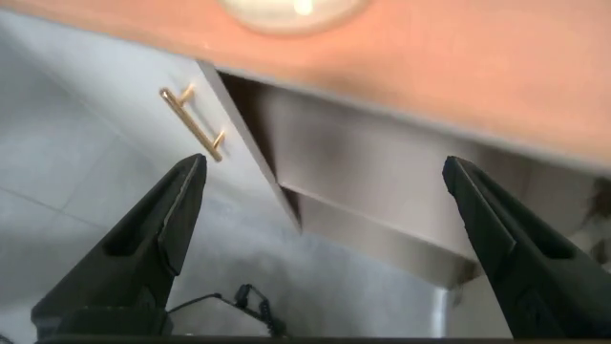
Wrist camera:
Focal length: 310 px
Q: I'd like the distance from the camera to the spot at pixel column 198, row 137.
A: 38.3 centimetres
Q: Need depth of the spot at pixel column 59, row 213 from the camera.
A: 69.0 centimetres
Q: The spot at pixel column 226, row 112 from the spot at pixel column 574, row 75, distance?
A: 30.2 centimetres
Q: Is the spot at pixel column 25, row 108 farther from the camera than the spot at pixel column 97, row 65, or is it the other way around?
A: the spot at pixel column 25, row 108
